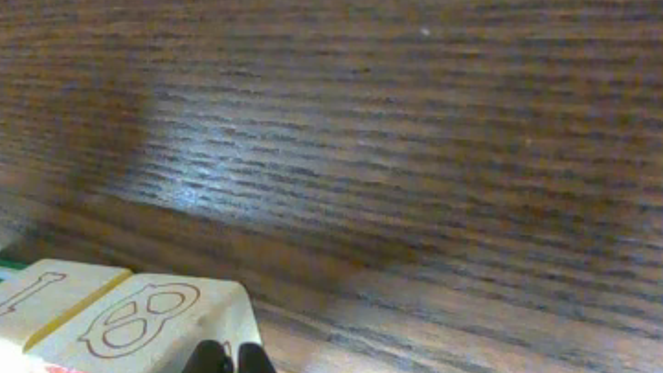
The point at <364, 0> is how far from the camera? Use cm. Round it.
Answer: Roughly 8 centimetres
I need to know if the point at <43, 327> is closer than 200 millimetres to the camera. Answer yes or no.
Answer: Yes
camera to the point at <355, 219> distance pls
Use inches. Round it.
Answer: Roughly 4 inches
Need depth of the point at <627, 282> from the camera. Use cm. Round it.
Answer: Roughly 8 centimetres
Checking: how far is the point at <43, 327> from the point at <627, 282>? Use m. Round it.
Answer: Roughly 0.09 metres
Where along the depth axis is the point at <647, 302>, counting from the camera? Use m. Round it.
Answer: Roughly 0.08 metres
